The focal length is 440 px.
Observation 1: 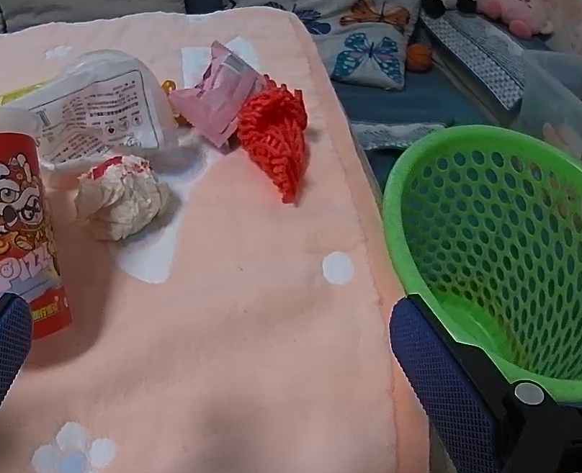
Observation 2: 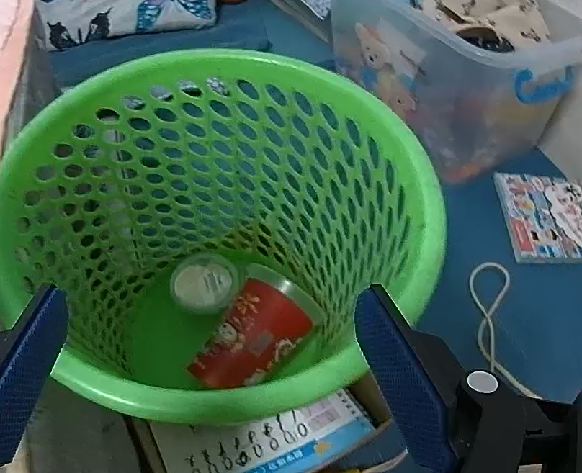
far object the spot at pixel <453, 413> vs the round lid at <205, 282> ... the round lid at <205, 282>
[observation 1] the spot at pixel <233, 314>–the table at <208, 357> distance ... 3 cm
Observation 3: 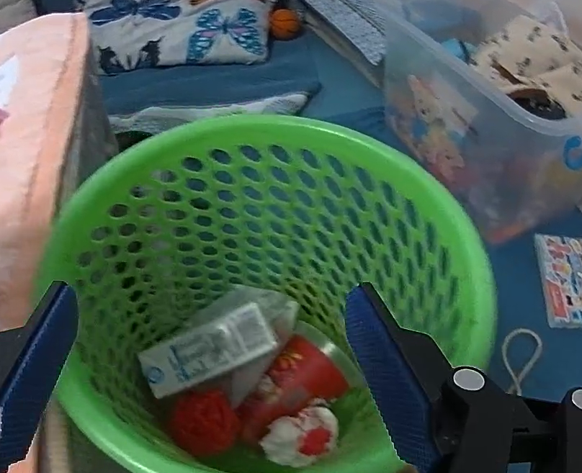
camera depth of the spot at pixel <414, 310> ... 32 cm
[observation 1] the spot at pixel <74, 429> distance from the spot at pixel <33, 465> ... 3 cm
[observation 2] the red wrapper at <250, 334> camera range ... 37 cm
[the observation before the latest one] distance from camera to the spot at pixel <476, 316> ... 52 cm
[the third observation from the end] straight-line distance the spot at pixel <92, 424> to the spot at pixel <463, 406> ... 18 cm
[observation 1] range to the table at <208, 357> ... 23 cm
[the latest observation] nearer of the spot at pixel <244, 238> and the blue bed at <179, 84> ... the spot at pixel <244, 238>
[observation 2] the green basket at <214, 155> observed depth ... 38 cm
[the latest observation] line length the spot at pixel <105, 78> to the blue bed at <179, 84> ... 22 cm
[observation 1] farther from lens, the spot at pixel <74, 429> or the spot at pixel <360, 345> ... the spot at pixel <360, 345>
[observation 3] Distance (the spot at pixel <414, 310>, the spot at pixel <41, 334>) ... 28 cm
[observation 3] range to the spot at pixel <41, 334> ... 9 cm
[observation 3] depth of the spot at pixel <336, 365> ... 39 cm
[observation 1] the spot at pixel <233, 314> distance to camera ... 25 cm
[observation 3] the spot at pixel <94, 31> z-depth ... 100 cm
